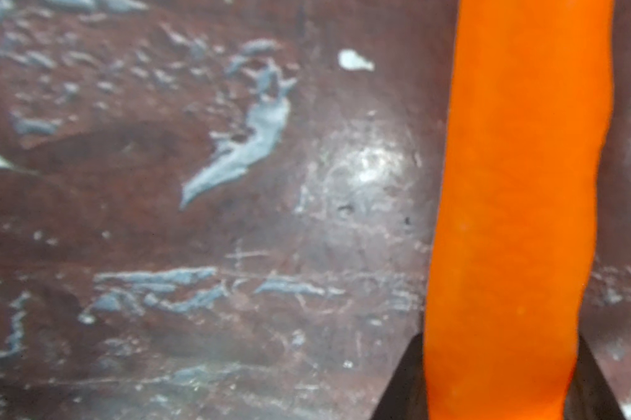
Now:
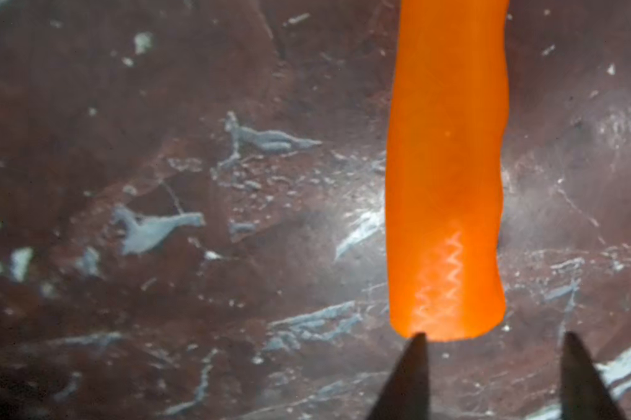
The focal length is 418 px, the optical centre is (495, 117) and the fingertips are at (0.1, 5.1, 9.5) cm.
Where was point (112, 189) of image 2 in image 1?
out of view
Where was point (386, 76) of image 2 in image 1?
out of view
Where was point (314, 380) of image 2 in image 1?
[167, 359]
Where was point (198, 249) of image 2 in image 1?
out of view
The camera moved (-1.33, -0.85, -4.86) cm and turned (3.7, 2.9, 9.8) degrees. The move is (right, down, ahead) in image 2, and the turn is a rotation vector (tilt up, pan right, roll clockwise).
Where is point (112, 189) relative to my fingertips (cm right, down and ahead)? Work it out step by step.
Same point in image 1: out of view, so can't triangulate
Depth by eye ≈ 11.2 cm
Right of the camera = (x - centre x) * depth / focal length = (112 - 495) * 11.2 / 418 = -10.3 cm
Down from the camera = (y - centre y) * depth / focal length = (189 - 117) * 11.2 / 418 = 1.9 cm
From the fingertips = (right, down, depth) - fingertips = (-10.3, 1.9, 11.2) - (0.1, 5.1, 9.5) = (-10.4, -3.2, 1.7) cm
Would closing now pinch that exact spot? no
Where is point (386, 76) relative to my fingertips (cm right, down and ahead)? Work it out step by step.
Same point in image 1: out of view, so can't triangulate
Depth by eye ≈ 10.6 cm
Right of the camera = (x - centre x) * depth / focal length = (386 - 495) * 10.6 / 418 = -2.8 cm
Down from the camera = (y - centre y) * depth / focal length = (76 - 117) * 10.6 / 418 = -1.0 cm
From the fingertips = (right, down, depth) - fingertips = (-2.8, -1.0, 10.6) - (0.1, 5.1, 9.5) = (-2.9, -6.1, 1.1) cm
Would closing now pinch that exact spot? no
